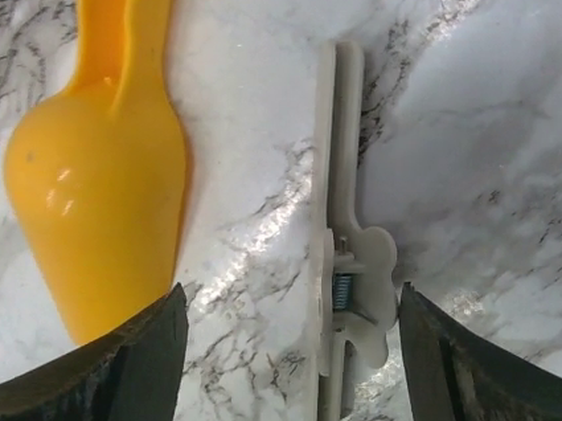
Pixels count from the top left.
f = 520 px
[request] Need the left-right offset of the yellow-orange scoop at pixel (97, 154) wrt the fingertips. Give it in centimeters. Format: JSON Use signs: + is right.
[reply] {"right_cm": -6.2}
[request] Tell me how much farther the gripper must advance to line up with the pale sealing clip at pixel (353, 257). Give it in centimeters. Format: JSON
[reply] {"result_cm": 2.6}
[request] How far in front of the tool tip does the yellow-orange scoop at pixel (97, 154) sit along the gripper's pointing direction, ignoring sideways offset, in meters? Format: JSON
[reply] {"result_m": 0.044}
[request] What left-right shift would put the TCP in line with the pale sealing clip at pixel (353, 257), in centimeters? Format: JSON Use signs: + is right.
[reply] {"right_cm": 1.9}
